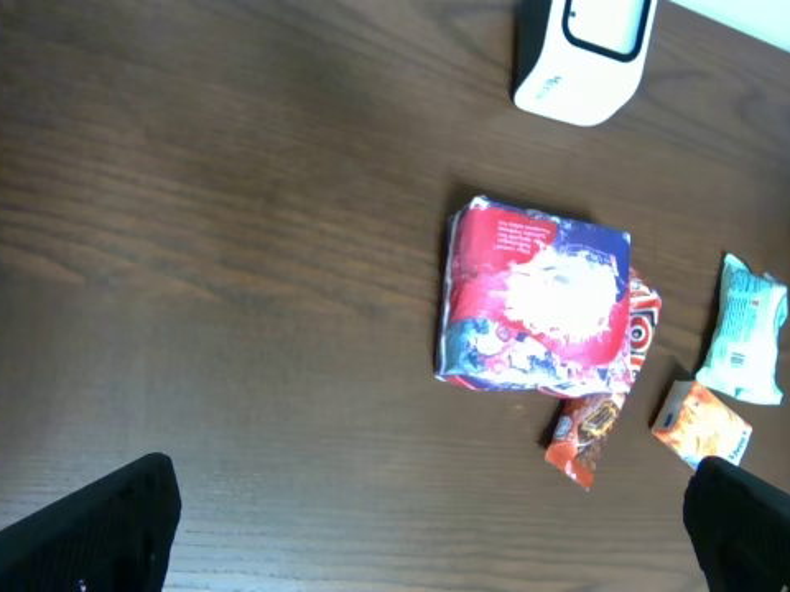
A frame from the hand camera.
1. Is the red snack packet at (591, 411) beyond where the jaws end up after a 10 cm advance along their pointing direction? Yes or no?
yes
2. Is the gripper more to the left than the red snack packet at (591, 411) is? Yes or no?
yes
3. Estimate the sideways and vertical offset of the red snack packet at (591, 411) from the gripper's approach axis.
right by 11.8 cm, down by 17.4 cm
